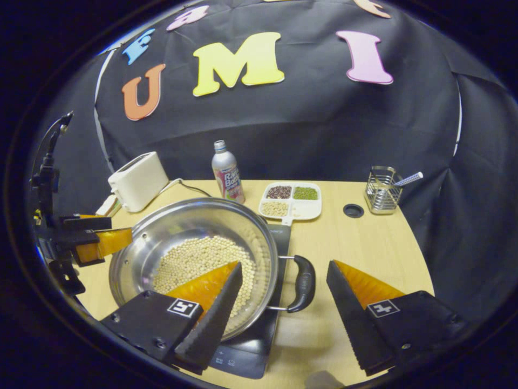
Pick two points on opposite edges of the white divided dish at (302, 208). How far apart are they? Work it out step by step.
True size ≈ 16.0 cm
Edges: (259, 203), (321, 203)
Apparent size = 321 - 259 = 62 px
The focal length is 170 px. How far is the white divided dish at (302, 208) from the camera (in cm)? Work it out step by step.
Distance from the camera = focal length * true size / apparent size = 170 * 16.0 / 62 = 43.9 cm
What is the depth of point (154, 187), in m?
0.54
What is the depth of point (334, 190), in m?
0.48
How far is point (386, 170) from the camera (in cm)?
37.6
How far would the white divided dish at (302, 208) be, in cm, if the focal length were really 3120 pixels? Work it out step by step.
Distance from the camera = focal length * true size / apparent size = 3120 * 16.0 / 62 = 805.2 cm
